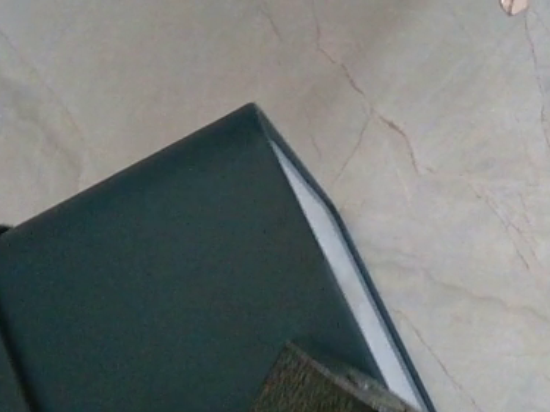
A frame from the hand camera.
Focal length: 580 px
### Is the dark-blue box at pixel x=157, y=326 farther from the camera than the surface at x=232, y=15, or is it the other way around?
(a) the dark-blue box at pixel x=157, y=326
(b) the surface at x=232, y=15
b

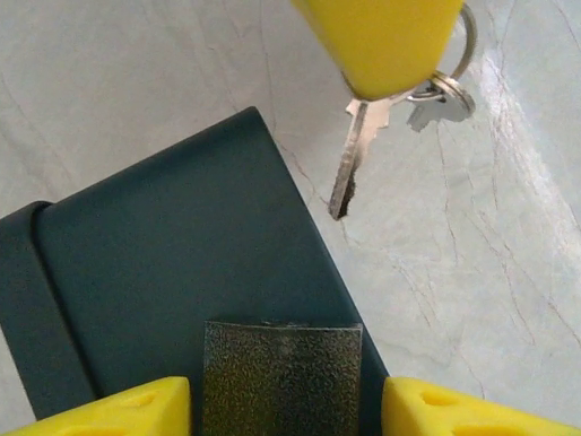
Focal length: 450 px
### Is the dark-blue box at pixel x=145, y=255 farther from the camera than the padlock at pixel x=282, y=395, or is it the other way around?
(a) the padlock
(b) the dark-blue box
b

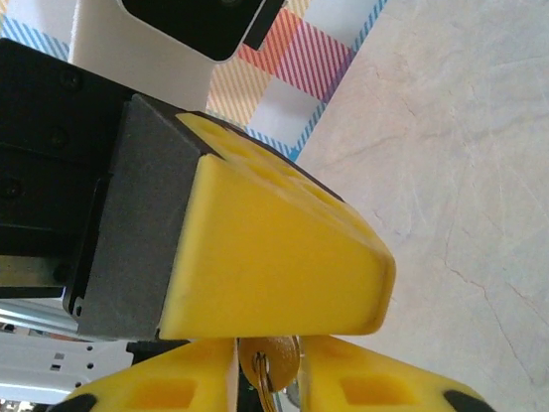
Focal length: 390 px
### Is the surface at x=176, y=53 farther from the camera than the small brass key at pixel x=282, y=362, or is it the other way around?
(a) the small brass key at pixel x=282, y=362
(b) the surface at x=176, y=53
b

